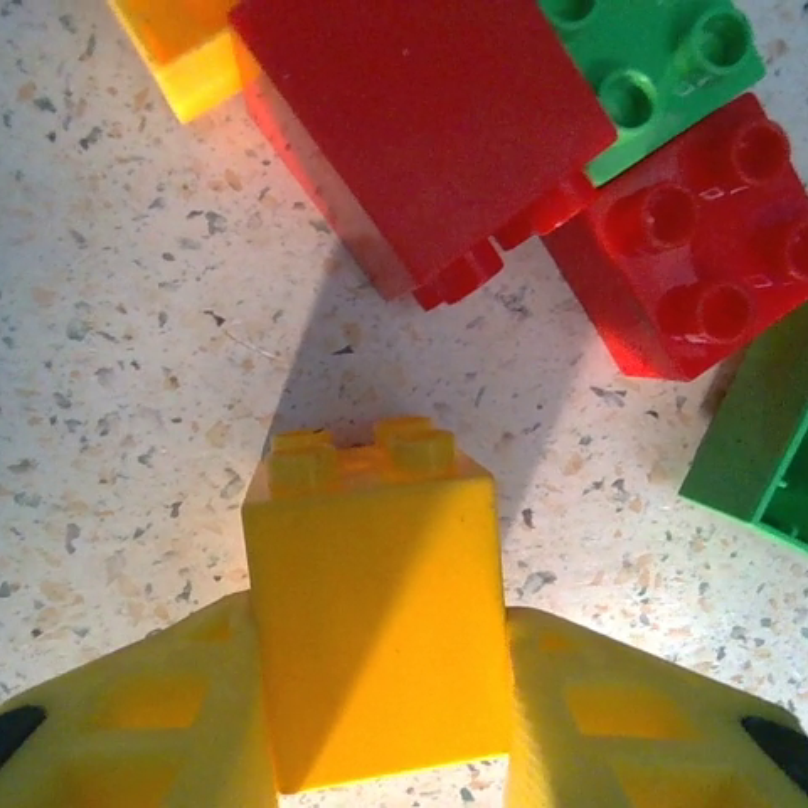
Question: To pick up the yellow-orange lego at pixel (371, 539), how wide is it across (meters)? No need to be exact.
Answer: 0.03 meters

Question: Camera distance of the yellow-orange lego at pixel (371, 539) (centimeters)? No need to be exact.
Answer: 8 centimeters

